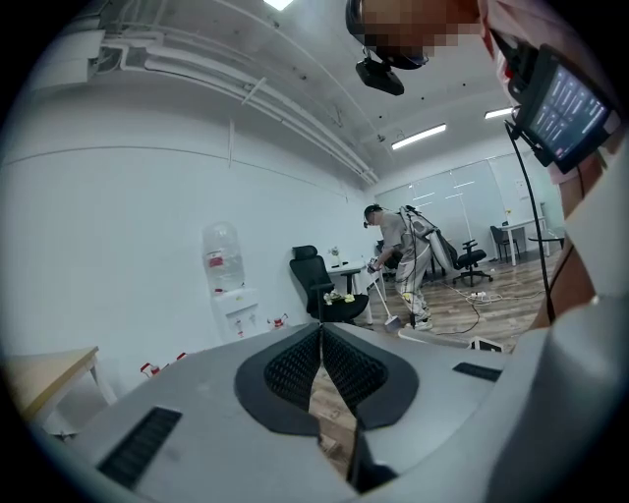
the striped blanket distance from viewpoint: not visible
